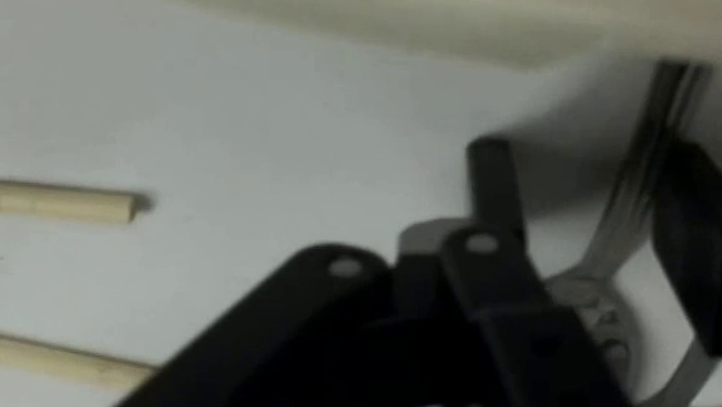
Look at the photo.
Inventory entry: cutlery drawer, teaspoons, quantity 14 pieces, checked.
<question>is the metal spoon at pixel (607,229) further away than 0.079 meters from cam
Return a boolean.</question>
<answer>True</answer>
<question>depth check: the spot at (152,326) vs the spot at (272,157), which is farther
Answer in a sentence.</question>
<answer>I'd go with the spot at (152,326).</answer>
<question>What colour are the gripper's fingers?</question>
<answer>Black</answer>
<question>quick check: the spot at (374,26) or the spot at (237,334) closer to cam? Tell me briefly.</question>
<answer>The spot at (374,26), it seems.</answer>
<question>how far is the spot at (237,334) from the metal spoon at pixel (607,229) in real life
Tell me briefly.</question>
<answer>0.093 meters</answer>
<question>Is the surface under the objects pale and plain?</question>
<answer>Yes, the surface is a plain whitish grey.</answer>
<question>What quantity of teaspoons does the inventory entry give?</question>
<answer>The entry gives a quantity of 14 pieces.</answer>
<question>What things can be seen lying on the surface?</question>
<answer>Light wooden sticks, metal cutlery, dark objects</answer>
